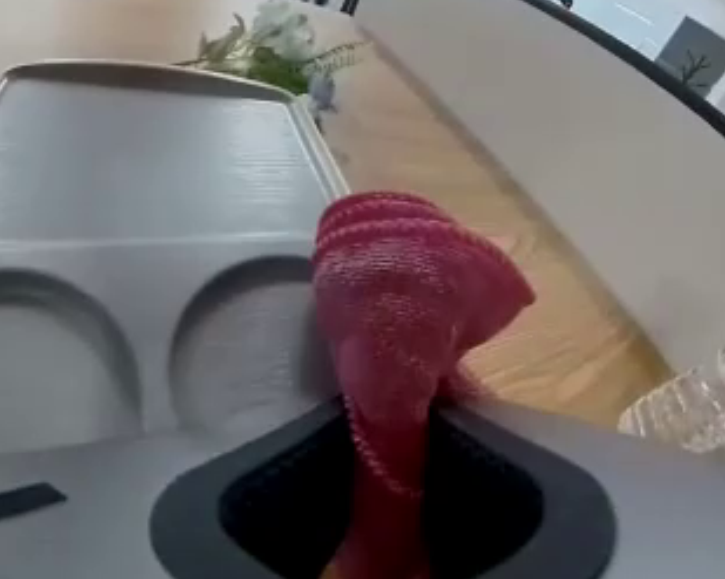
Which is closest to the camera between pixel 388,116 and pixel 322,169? pixel 322,169
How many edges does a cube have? 12 edges
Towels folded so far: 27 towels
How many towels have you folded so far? 27 towels
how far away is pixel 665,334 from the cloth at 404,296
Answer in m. about 0.439 m
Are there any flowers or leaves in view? Yes, near the top.
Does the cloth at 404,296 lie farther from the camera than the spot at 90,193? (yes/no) no
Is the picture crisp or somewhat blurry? Somewhat blurry.
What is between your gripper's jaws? A reddish-pink cloth.
